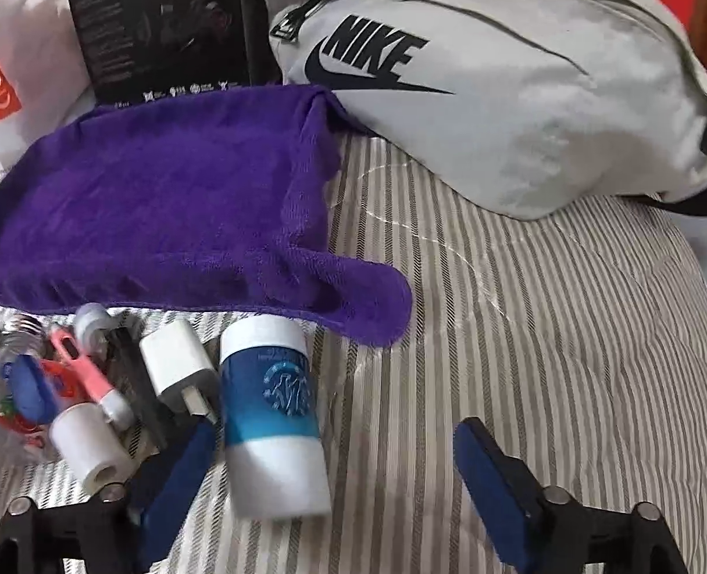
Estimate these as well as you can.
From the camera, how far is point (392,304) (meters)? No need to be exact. 0.13 meters
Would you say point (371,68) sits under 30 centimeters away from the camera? yep
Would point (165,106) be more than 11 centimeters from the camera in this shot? yep
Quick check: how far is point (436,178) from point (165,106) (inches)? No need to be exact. 9 inches
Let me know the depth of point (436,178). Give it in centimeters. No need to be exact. 24 centimeters
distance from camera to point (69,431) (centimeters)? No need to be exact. 9 centimeters
